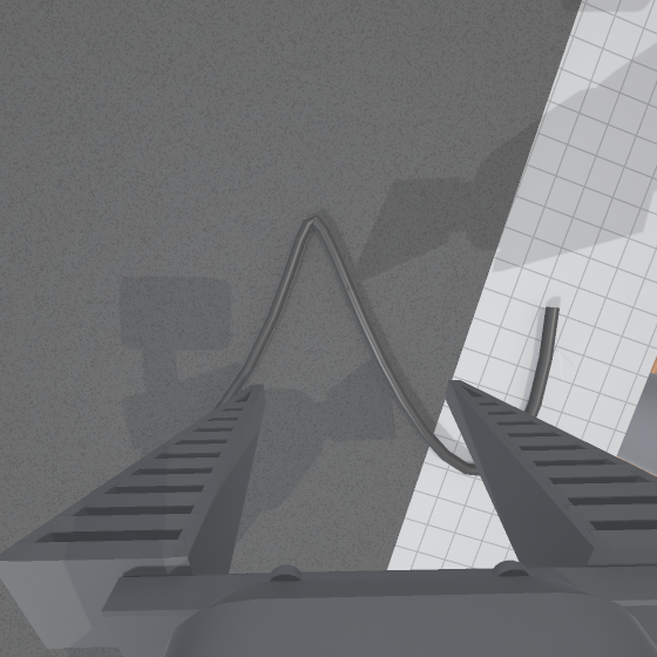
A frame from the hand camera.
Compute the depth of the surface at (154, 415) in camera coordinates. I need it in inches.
7.4 inches
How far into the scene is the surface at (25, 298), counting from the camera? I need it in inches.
7.1 inches
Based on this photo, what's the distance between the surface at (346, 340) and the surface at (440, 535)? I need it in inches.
5.3 inches
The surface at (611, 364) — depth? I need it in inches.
7.8 inches
